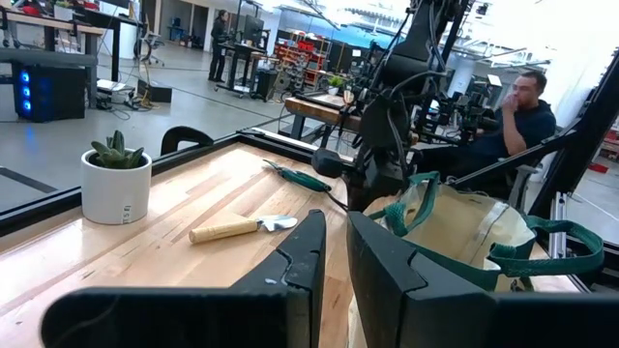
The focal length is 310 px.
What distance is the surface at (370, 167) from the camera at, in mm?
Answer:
Roughly 487 mm.
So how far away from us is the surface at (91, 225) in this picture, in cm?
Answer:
About 38 cm from the camera.
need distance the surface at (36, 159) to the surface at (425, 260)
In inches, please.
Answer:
About 136 in, straight-line.
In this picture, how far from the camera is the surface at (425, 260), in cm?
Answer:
It's roughly 7 cm from the lens.
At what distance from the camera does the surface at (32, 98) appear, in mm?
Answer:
That's 3227 mm.
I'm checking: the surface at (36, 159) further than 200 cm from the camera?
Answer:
yep
